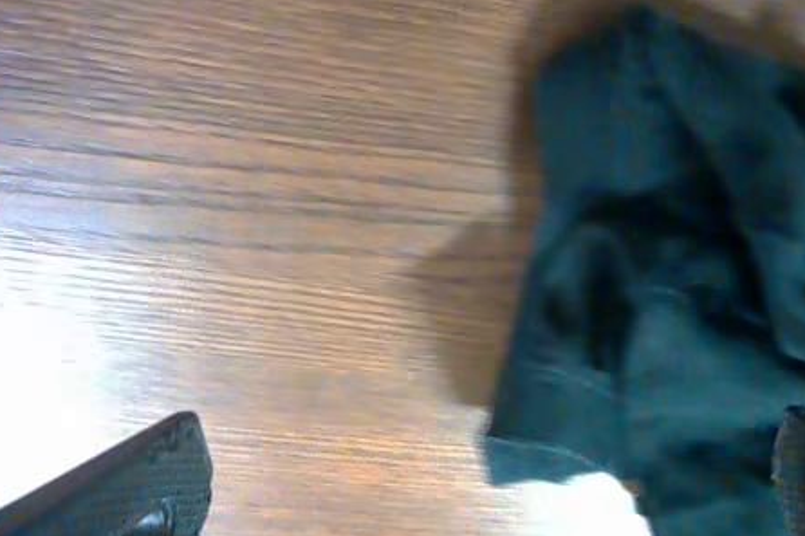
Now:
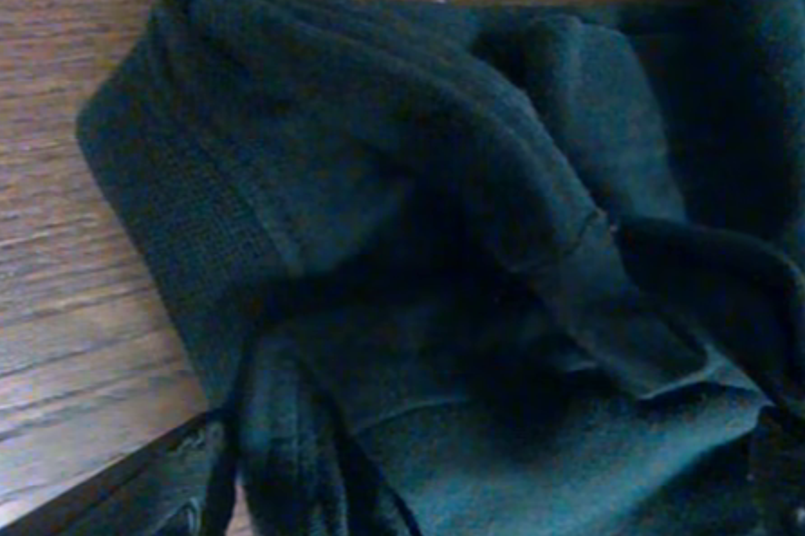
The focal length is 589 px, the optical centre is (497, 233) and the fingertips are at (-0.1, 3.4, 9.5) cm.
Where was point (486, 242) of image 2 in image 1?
[736, 215]
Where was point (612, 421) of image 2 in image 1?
[760, 359]
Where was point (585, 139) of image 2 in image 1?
out of view
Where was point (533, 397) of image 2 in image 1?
[717, 320]
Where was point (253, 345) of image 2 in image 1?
[578, 224]
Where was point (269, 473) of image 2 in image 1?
[553, 305]
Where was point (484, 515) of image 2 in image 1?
[668, 377]
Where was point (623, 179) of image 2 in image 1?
out of view
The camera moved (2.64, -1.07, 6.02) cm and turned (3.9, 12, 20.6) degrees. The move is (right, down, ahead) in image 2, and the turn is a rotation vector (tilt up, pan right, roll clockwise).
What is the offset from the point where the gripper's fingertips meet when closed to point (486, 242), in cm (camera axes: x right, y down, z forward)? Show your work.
Match in image 1: (736, 215)
Lens distortion: small
Corrected for the turn = (736, 215) rotated by (-3.9, -12, -20.6) degrees = (591, 198)
Parallax in x = 591 − 486 = 105 px
Pixels from centre = 591 − 497 = 94 px
Depth = (focal length × move right − pixels from centre × move ahead) ÷ parallax = (589 × 2.64 − 94 × 6.02) ÷ 105 = (1554.96 − 565.88) ÷ 105 = 989.08 ÷ 105 = 9.4 cm
Right of the camera = (x − centre x) × depth ÷ focal length = (486 − 497) × 9.4 ÷ 589 = -0.2 cm
Down from the camera = (y − centre y) × depth ÷ focal length = (242 − 233) × 9.4 ÷ 589 = 0.1 cm
From the fingertips = (right, down, depth) − fingertips = (-0.2, 0.1, 9.4) − (-0.1, 3.4, 9.5) = (-0.1, -3.3, -0.1) cm
Is that point where the fingertips would close? no
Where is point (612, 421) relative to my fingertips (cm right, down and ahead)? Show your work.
Match in image 1: (760, 359)
Lens distortion: small
Corrected for the turn = (760, 359) rotated by (-3.9, -12, -20.6) degrees = (659, 316)
Parallax in y = 316 − 421 = -105 px
Pixels from centre = 316 − 233 = 83 px
Depth = (focal length × move down − pixels from centre × move ahead) ÷ parallax = (589 × (-1.07) − 83 × 6.02) ÷ (-105) = (-630.23 − 499.66) ÷ (-105) = -1129.89 ÷ (-105) = 10.8 cm
Right of the camera = (x − centre x) × depth ÷ focal length = (612 − 497) × 10.8 ÷ 589 = 2.1 cm
Down from the camera = (y − centre y) × depth ÷ focal length = (421 − 233) × 10.8 ÷ 589 = 3.4 cm
From the fingertips = (right, down, depth) − fingertips = (2.1, 3.4, 10.8) − (-0.1, 3.4, 9.5) = (2.2, 0.0, 1.3) cm
Is that point where the fingertips would close? maybe
